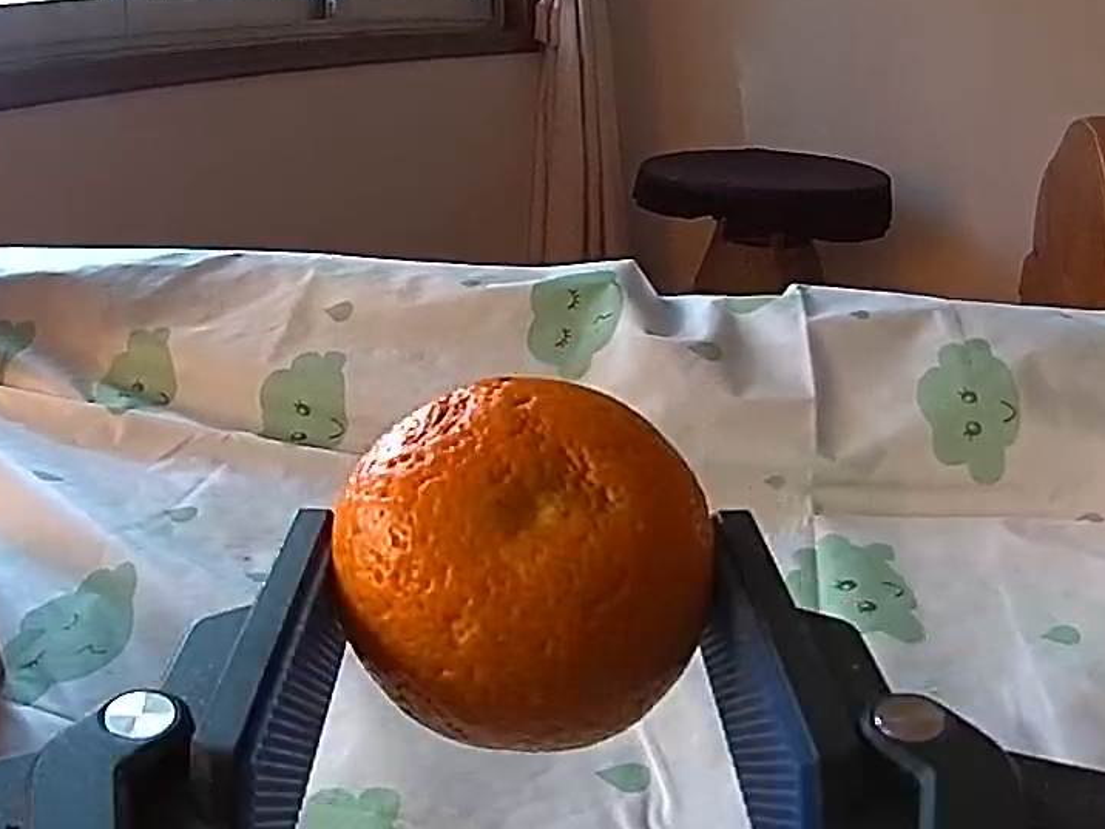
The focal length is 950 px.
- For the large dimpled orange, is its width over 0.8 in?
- yep
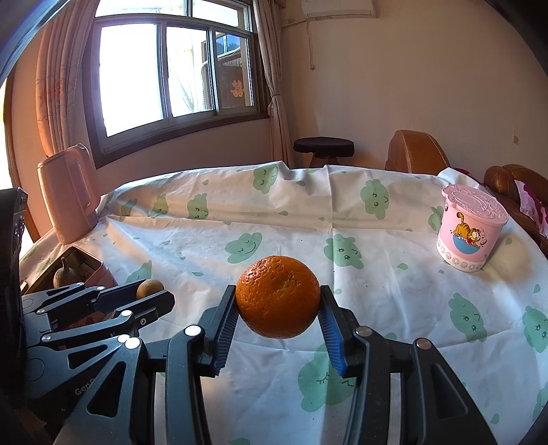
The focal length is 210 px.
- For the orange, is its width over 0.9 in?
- yep
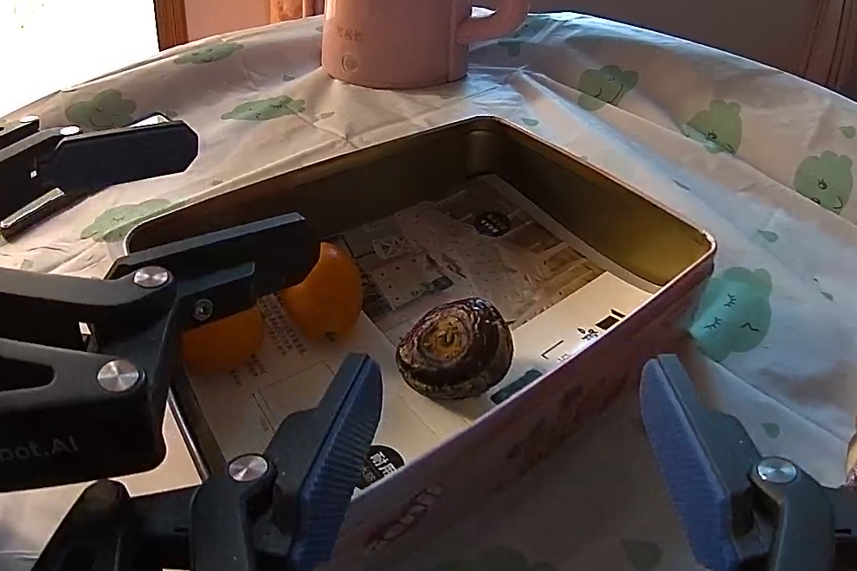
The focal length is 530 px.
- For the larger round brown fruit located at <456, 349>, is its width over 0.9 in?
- yep
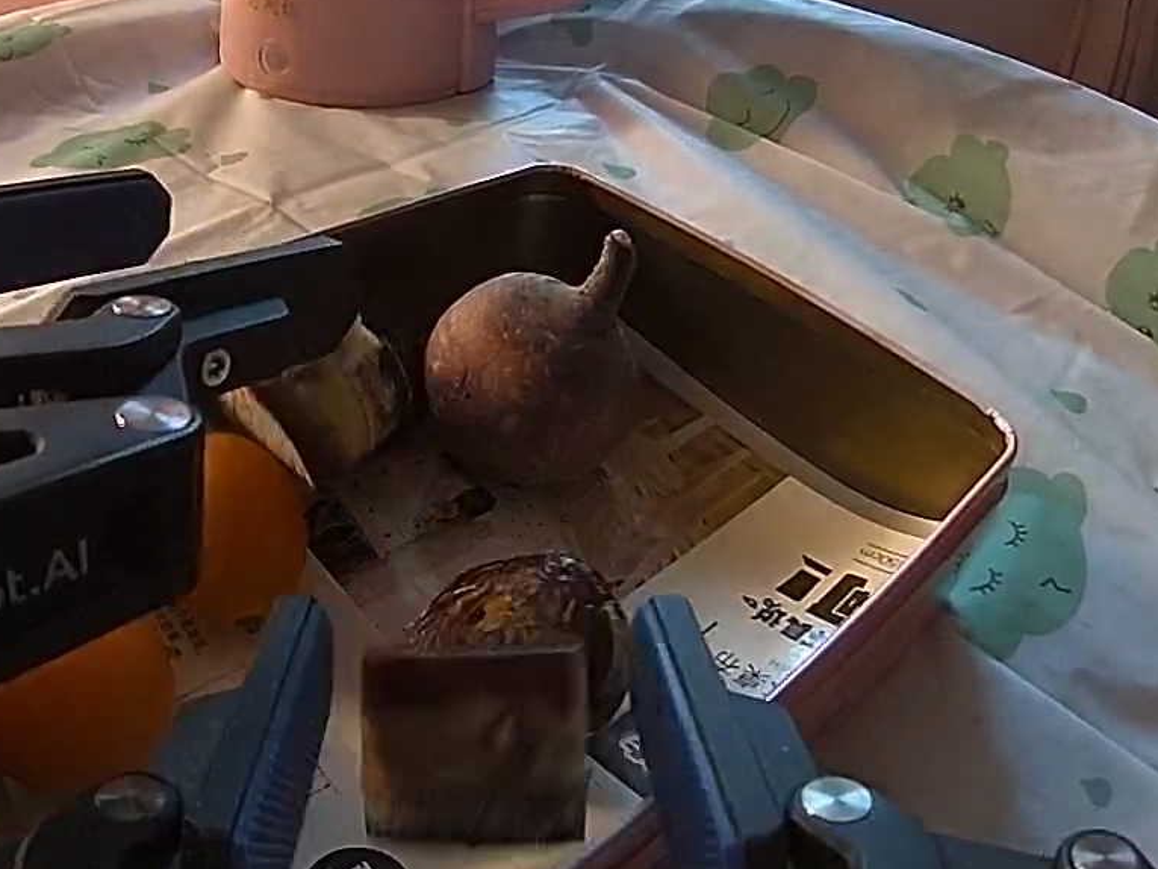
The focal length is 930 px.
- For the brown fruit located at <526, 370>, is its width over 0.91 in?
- yep
